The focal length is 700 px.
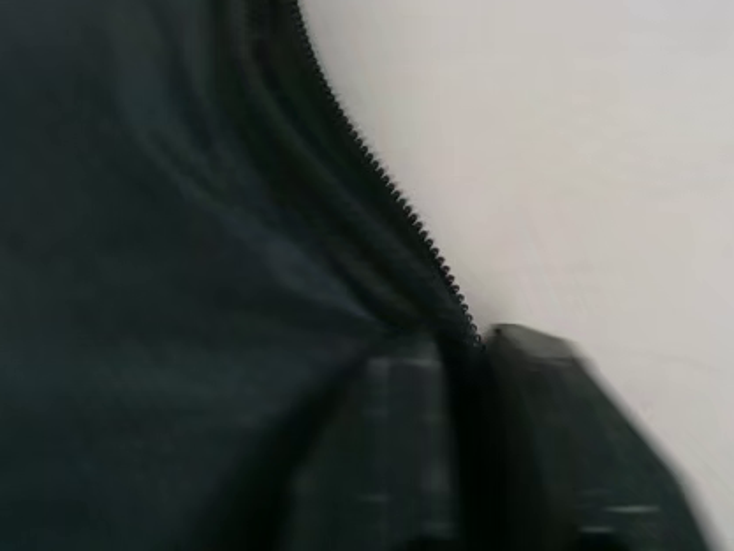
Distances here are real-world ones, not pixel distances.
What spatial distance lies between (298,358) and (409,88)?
5.5 cm

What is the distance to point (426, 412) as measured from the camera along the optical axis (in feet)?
0.234

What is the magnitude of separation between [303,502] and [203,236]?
55 mm

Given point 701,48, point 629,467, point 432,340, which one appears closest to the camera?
point 629,467

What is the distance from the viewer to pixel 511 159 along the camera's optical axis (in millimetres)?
121

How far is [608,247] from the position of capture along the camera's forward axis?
4.49 inches

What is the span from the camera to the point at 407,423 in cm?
7.0

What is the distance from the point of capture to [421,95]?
127 mm

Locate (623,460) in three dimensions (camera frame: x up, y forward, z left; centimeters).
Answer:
(-1.8, 6.7, -2.5)

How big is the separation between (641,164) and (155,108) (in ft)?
0.274

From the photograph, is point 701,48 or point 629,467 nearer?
point 629,467

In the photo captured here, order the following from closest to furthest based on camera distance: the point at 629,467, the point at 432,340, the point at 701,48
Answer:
the point at 629,467, the point at 432,340, the point at 701,48

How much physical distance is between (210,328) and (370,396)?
0.038 metres

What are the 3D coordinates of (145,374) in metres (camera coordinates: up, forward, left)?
(-0.015, 0.104, 0.033)

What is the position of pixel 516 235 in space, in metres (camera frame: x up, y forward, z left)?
(0.007, 0.115, -0.025)

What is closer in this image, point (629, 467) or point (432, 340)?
point (629, 467)

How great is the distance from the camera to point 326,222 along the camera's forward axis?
0.345 ft

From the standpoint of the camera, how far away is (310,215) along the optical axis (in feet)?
0.347

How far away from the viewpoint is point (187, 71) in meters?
0.118

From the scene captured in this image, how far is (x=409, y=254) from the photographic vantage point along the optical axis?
0.337 ft

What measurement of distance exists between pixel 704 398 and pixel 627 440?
0.043 m

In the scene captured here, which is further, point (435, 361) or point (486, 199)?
point (486, 199)

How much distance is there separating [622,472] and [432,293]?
4.1 centimetres
